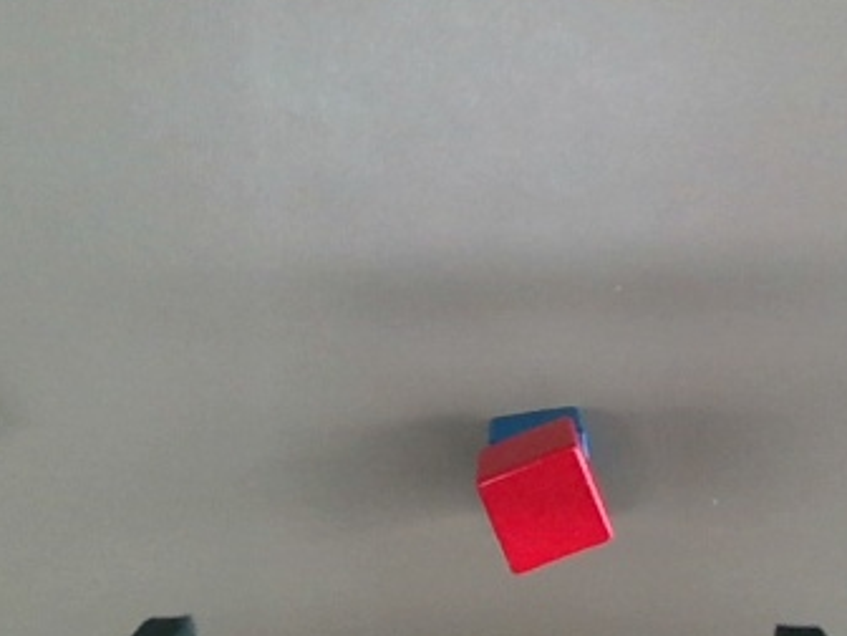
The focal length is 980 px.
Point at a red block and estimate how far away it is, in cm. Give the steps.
Location: (538, 485)
Edge pixels: (490, 515), (594, 476)
Span in the image = √((594 − 490)² + (515 − 476)²) = 111 px
Real span ≈ 5.1 cm
Distance = focal length × real span ÷ span in the image = 980 × 5.1 ÷ 111 = 45.0 cm
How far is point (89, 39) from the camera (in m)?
0.498
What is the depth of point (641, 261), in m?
0.527
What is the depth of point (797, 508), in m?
0.551
